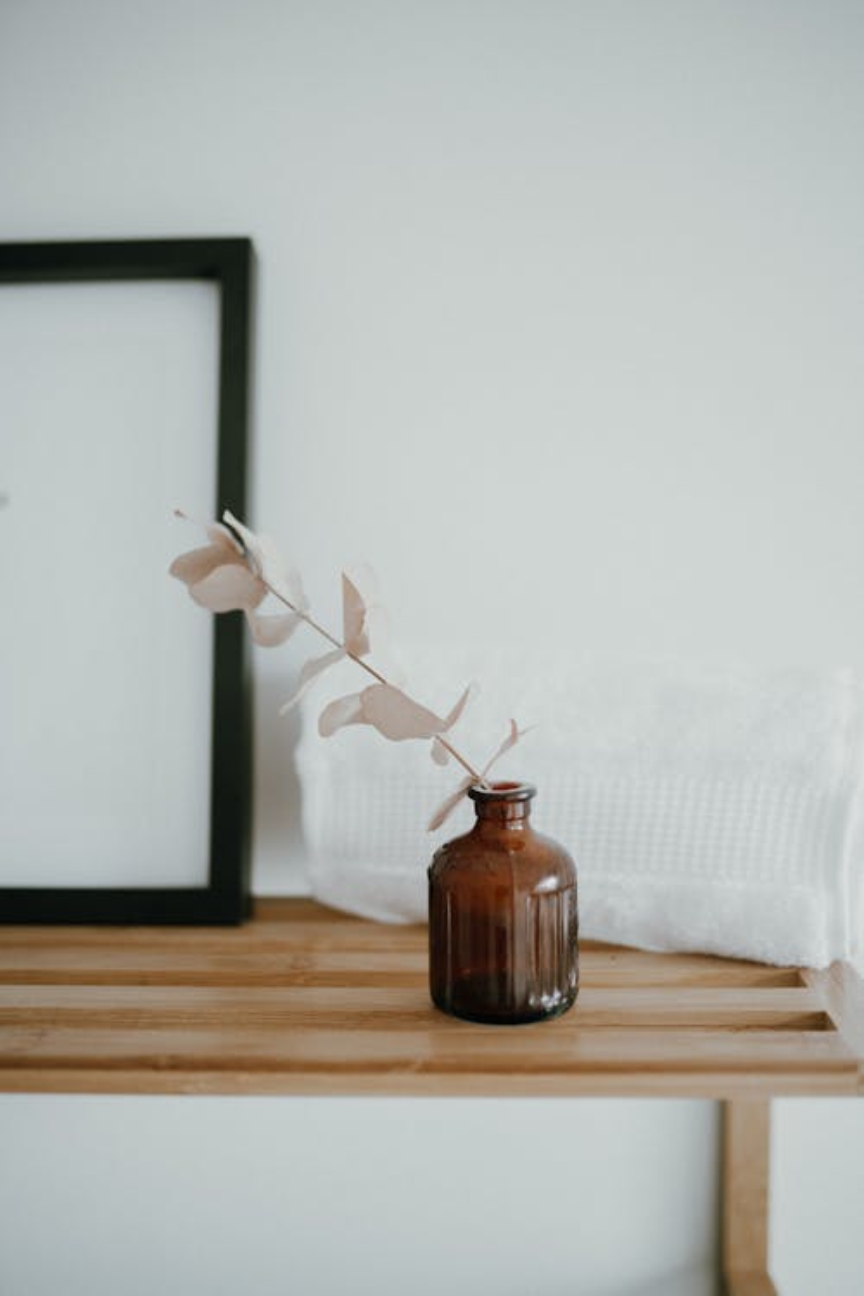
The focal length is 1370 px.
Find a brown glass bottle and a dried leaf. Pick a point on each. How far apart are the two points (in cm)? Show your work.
Brown glass bottle: pixel (503, 916), depth ≈ 66.9 cm
Dried leaf: pixel (398, 714), depth ≈ 68.3 cm
Gap in the image plane ≈ 11.1 cm
Depth gap = 68.3 - 66.9 = 1.4 cm
Straight-line distance = √(gap in the image plane² + depth gap²) = √(11.1² + 1.4²) = 11.2 cm
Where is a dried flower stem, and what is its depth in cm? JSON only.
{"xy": [372, 673], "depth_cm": 67.1}
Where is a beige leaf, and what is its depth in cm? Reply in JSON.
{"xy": [358, 607], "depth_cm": 69.1}
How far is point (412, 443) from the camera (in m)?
0.870
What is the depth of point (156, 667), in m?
0.853
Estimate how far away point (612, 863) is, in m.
0.779
